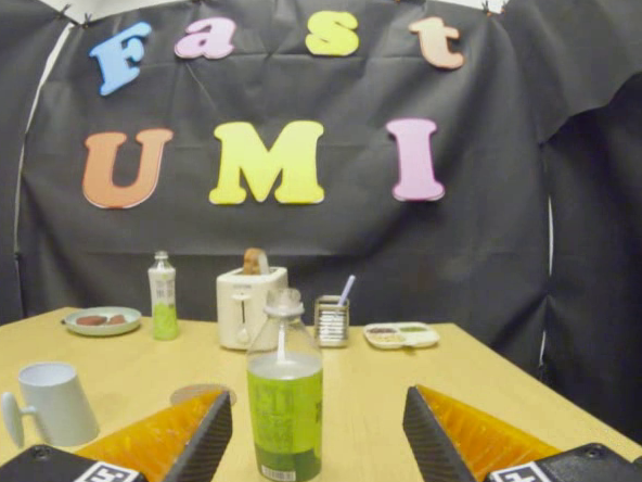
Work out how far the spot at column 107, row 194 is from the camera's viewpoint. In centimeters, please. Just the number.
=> 94.8
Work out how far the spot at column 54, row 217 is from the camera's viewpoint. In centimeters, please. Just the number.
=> 91.0
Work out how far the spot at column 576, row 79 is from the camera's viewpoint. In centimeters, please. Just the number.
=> 64.3
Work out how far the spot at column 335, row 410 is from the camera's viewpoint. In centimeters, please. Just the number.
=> 38.3
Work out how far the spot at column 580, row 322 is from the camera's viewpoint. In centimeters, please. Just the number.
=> 70.7
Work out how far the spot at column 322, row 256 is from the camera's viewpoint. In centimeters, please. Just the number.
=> 95.2
